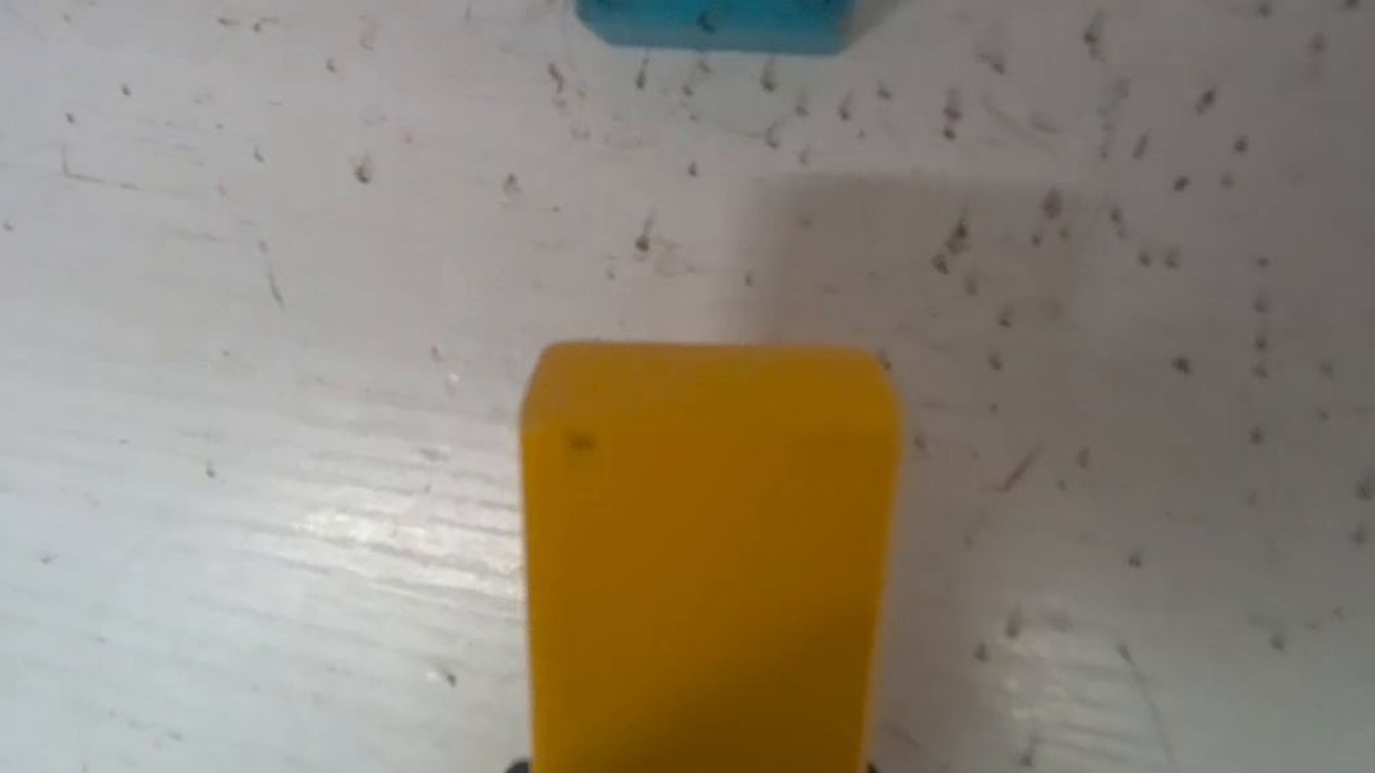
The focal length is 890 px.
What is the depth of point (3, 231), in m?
0.120
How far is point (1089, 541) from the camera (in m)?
0.108
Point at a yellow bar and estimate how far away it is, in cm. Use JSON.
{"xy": [710, 464], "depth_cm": 6.8}
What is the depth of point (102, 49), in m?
0.116
